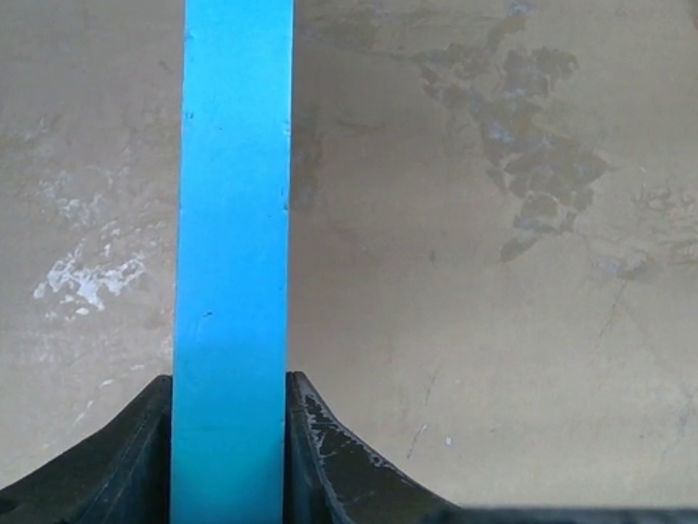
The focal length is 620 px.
The spot at <437, 233> has a depth from the camera of 47 centimeters.
From where the picture was taken, the spot at <210, 200> is about 10 centimeters away.
The distance from the camera to the spot at <597, 240> is 50 centimeters.
Measured point to point, the spot at <210, 200> and the spot at <503, 80> are 43 centimeters apart.
